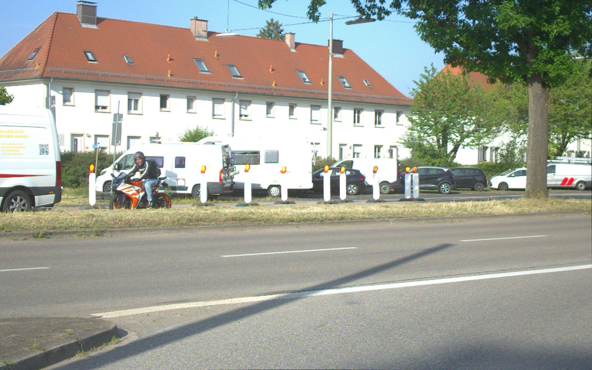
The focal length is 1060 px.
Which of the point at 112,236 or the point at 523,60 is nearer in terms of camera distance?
the point at 112,236

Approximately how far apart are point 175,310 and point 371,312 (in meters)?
2.02

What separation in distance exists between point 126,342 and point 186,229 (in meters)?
11.2

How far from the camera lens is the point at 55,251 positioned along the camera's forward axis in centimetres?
1647

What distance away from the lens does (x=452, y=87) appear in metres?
71.6

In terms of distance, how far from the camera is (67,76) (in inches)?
2556

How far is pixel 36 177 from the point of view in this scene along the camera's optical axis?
23694 millimetres

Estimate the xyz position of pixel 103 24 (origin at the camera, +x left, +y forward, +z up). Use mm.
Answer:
(12895, 71459, 10556)

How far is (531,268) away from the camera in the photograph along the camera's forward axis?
16031 millimetres

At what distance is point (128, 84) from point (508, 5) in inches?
1683

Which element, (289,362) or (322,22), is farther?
(322,22)

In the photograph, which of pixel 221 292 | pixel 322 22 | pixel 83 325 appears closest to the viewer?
pixel 83 325

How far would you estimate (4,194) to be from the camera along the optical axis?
23050mm

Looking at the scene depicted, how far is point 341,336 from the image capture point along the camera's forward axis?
31.3 feet

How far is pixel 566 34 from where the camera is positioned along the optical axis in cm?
2920

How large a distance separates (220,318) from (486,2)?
21.8m

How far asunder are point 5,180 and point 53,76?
42511 millimetres

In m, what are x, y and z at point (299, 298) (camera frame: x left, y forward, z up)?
(-0.06, 11.78, -1.30)

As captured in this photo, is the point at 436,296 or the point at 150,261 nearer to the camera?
the point at 436,296

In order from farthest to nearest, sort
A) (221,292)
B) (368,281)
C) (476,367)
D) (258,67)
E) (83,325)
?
(258,67)
(368,281)
(221,292)
(83,325)
(476,367)

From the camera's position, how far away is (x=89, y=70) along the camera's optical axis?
66.9 metres

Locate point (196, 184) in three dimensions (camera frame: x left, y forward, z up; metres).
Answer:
(4.24, 46.04, -0.13)

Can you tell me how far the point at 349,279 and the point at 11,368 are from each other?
7.24 meters
